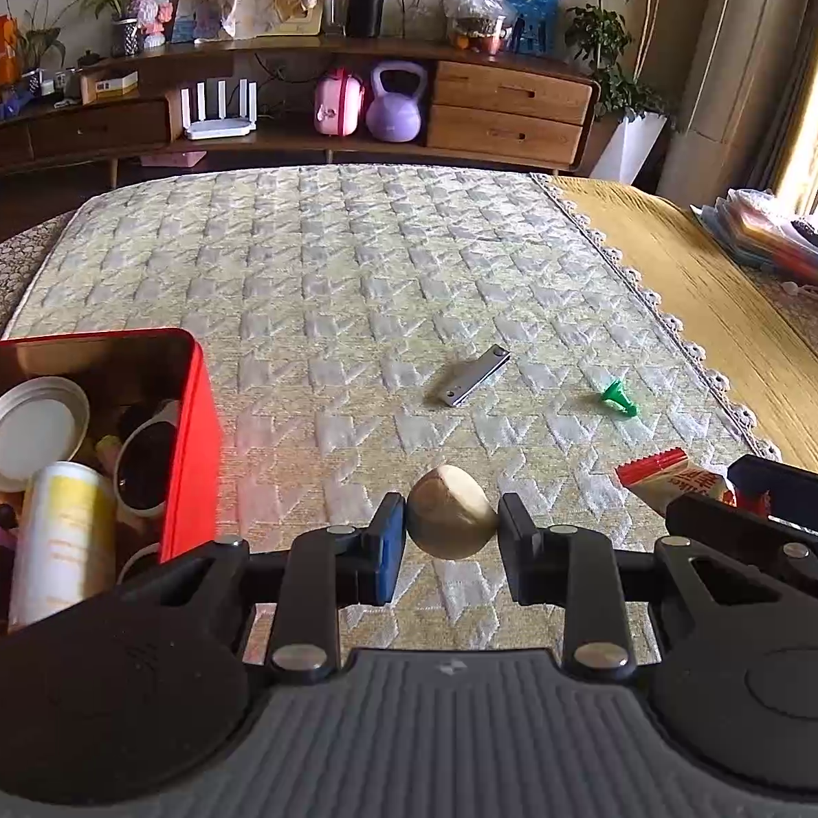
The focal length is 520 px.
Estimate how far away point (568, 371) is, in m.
0.33
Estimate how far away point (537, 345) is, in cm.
34.8
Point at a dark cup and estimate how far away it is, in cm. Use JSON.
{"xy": [147, 467], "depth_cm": 19.4}
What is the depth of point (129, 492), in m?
0.19
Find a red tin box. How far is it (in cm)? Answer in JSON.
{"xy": [188, 446], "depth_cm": 18.4}
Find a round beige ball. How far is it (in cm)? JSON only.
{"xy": [450, 521], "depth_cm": 13.9}
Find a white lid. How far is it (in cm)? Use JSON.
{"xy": [30, 433], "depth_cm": 19.7}
